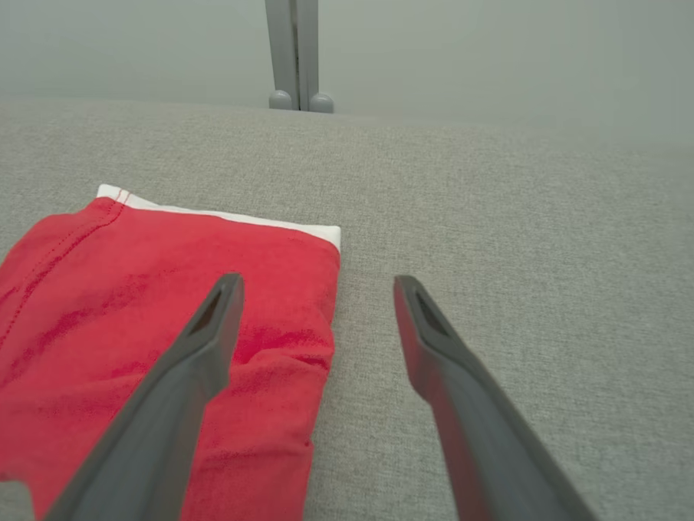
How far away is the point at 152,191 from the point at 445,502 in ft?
0.841

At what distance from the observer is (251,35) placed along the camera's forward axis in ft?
1.833

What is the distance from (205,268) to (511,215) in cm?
20.4

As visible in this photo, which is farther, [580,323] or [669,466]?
[580,323]

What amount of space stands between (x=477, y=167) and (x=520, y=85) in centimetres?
38.2

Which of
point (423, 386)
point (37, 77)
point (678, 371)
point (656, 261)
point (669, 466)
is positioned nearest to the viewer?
point (423, 386)

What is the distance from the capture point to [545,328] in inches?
8.44

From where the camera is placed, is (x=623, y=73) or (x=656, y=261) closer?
(x=656, y=261)

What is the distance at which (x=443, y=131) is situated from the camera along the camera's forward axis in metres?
0.339

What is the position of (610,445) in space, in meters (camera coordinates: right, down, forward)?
(0.118, 0.083, 0.181)

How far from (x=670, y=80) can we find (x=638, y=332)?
21.70 inches

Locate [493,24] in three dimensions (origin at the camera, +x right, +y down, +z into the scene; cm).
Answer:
(20.0, -32.3, 53.0)

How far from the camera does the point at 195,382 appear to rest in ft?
0.246

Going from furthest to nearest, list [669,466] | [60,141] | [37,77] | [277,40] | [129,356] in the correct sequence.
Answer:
[37,77] → [277,40] → [60,141] → [669,466] → [129,356]

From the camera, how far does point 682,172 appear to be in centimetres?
32.3

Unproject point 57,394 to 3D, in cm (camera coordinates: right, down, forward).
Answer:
(-11.0, 5.2, 13.2)

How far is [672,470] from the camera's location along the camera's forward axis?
177mm

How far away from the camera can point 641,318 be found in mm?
224

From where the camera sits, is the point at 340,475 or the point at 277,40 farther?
the point at 277,40

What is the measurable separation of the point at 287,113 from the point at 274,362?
27.3cm

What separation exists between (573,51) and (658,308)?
1.549 ft

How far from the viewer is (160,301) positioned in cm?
15.8

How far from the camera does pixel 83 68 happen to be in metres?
0.607
